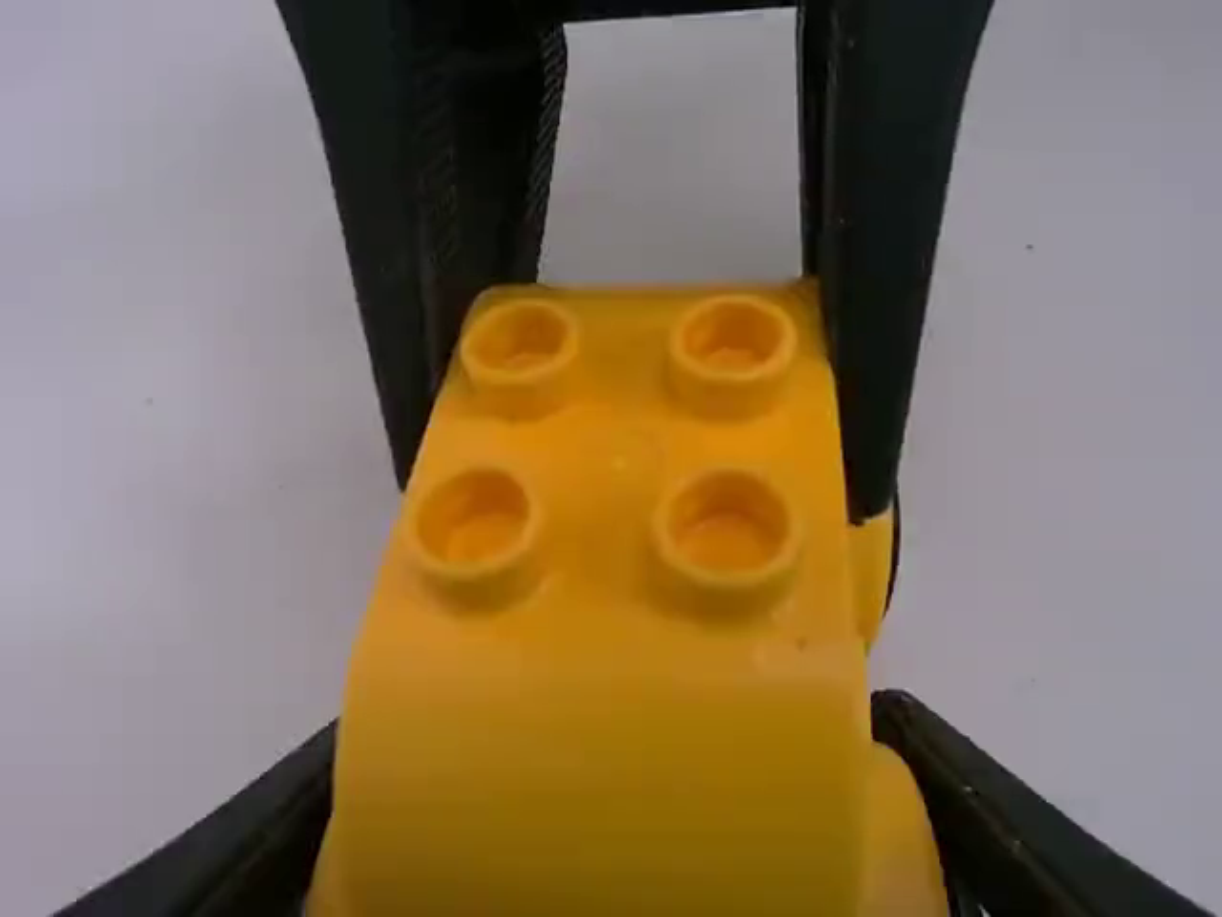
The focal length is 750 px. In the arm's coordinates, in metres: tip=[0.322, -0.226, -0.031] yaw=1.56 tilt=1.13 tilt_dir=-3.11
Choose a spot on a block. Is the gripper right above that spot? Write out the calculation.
Block: pixel (619, 442)
Where the gripper would land: (631, 736)
Error right in the image: about 0.003 m
Error up in the image: about 0.007 m
Image right, in the arm's axes = (cos(yaw), sin(yaw)) = (cos(1.56), sin(1.56)) = (0.011, 1.000)
Image up, in the arm's axes = (-sin(yaw), cos(yaw)) = (-1.000, 0.011)
Move = error right * image right + error up * image up = 0.003 * (0.011, 1.000) + 0.007 * (-1.000, 0.011) = (-0.007, 0.003) m
New position = tip + move = (0.322, -0.226) + (-0.007, 0.003) = (0.315, -0.223) m
Distance to move = sqrt((-0.007)^2 + 0.003^2) = 0.008 m
Lined up (within 0.02 m)? 0.008 < 0.02, so yes
